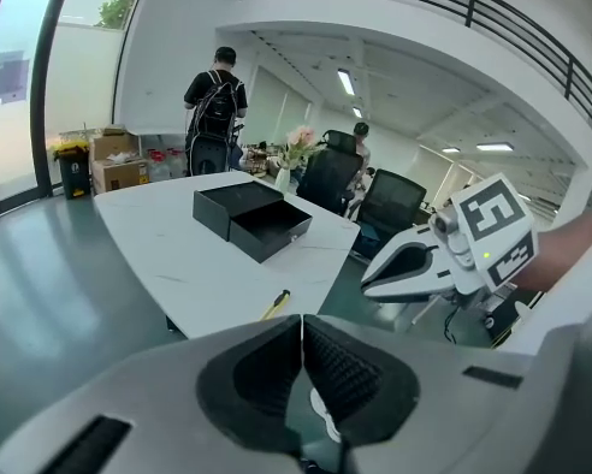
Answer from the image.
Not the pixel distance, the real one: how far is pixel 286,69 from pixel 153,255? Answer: 5.07 meters.
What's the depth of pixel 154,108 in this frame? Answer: 1.73 meters.
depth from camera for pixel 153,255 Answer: 0.33 meters.
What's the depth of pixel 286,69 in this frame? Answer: 3.36 meters.
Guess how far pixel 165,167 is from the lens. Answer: 1.74 meters.
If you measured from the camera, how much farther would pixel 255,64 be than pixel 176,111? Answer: 0.66 meters.
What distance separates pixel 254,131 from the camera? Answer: 3.85 meters.
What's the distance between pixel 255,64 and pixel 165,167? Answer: 2.84 meters.
